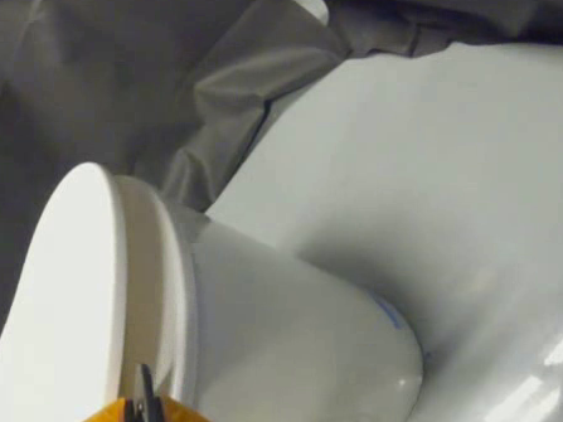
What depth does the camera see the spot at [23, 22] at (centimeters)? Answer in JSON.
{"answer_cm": 63}
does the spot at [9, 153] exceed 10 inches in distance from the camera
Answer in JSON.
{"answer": true}
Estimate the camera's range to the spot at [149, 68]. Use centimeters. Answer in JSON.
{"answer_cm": 85}
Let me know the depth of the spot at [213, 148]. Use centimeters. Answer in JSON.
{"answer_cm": 103}
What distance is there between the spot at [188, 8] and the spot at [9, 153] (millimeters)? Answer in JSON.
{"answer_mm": 560}
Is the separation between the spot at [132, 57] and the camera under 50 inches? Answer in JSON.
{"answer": true}
